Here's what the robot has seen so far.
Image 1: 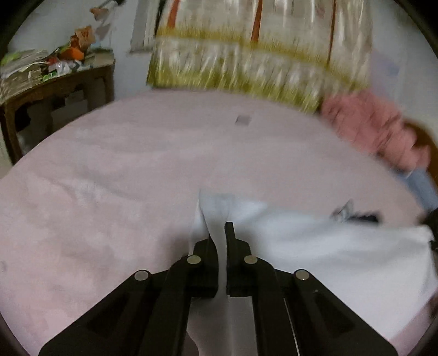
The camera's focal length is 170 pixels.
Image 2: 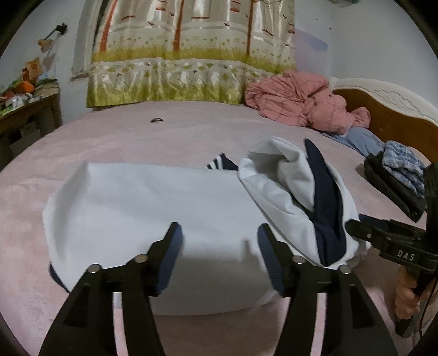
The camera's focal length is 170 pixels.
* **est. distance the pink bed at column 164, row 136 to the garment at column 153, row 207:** 32.2 cm
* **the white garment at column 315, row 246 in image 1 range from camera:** 18.2 cm
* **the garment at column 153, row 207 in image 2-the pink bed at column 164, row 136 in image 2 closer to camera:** the garment
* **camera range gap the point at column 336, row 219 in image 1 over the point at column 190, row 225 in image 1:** 3.0 cm
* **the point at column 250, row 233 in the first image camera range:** 19.0 cm
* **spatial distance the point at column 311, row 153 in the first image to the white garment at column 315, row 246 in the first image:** 32.3 cm
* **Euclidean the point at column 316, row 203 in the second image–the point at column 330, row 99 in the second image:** 89.7 cm
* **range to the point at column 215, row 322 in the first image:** 10.8 cm
